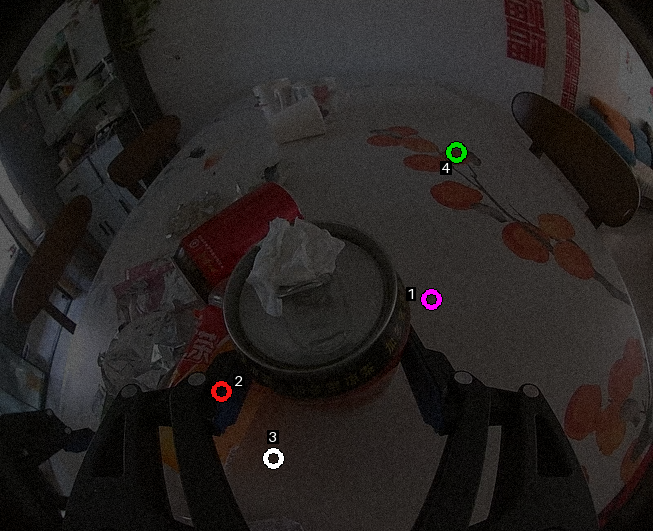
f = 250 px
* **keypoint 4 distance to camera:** 31.4 cm
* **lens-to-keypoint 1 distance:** 18.5 cm
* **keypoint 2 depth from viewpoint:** 6.8 cm
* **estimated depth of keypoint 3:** 12.9 cm
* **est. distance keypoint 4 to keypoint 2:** 39.4 cm
